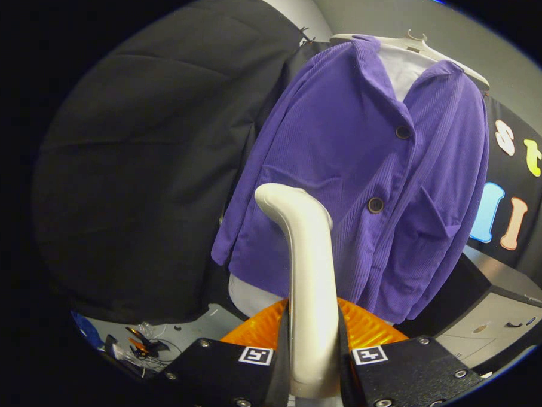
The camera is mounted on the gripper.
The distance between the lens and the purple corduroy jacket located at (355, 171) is 24 centimetres.
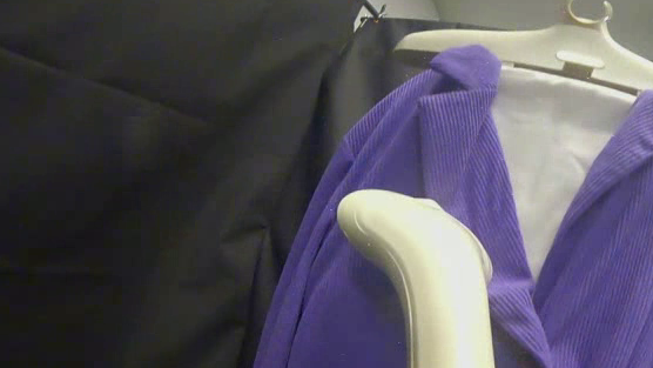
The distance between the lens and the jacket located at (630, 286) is 18 centimetres.
